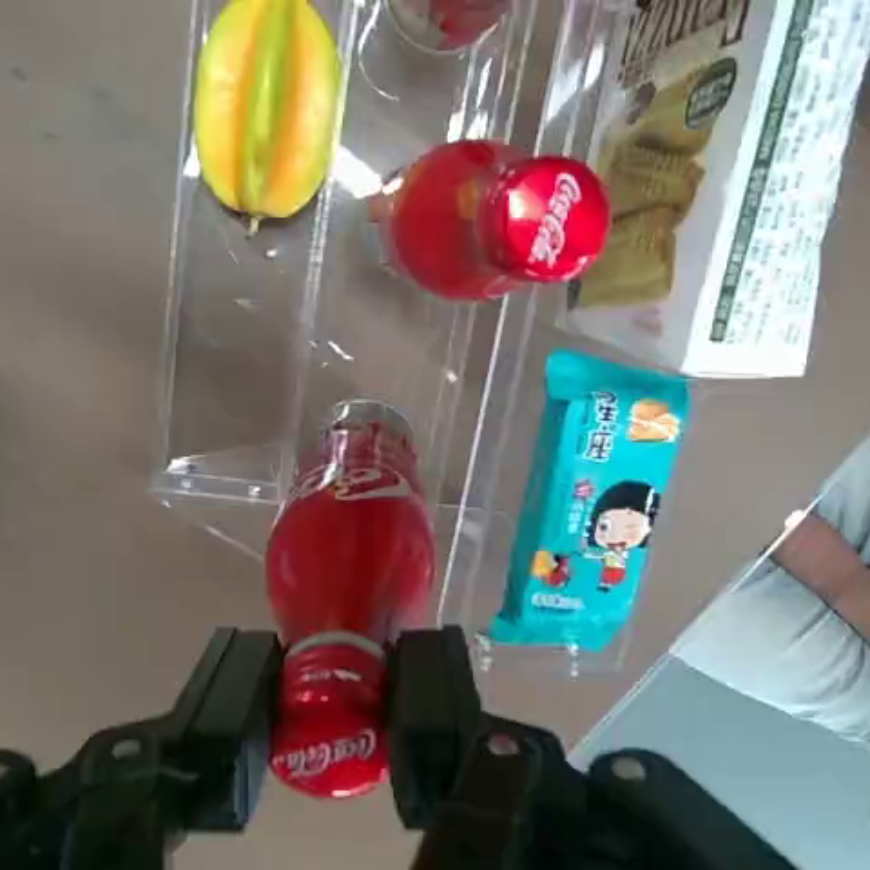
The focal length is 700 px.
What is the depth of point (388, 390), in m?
0.43
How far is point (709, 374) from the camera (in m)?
0.19
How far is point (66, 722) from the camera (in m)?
0.47
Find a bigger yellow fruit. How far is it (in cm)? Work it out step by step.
Position in the image: (269, 102)
Opposite edges: (193, 116), (336, 116)
Span in pixels = 336 - 193 = 143 px
Real span ≈ 6.8 cm
Distance from the camera = focal length * real span / span in pixels = 700 * 6.8 / 143 = 33.3 cm
